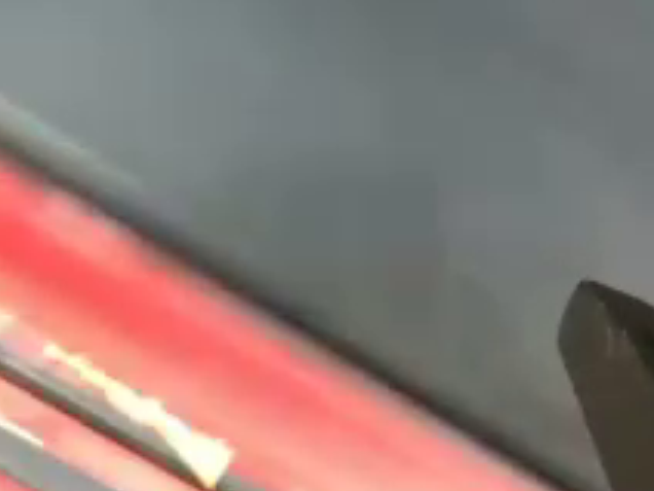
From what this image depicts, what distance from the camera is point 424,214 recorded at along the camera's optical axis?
0.234 m

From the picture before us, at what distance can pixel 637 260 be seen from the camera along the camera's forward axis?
0.824ft

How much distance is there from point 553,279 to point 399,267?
0.036 m

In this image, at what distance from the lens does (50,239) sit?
20.6 centimetres

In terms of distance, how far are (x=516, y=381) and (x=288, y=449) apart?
52mm

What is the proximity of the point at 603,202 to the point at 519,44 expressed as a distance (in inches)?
1.59

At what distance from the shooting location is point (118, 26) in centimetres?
21.8

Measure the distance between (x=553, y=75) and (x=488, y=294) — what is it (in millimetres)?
55

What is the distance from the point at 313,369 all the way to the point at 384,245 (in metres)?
0.031

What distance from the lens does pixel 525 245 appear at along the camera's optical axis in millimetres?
242

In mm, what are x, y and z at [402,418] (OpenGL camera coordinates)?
(16, -37, -224)

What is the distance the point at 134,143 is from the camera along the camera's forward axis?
0.697 feet

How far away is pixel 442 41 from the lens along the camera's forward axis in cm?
24.7

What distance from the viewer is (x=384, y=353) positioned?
22.3 centimetres

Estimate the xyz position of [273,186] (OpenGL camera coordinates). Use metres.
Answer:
(-0.012, 0.012, -0.222)

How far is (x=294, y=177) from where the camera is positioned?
0.736 ft

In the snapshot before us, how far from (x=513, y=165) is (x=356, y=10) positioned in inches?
1.93

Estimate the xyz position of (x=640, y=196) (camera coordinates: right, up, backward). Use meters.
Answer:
(0.069, 0.010, -0.256)
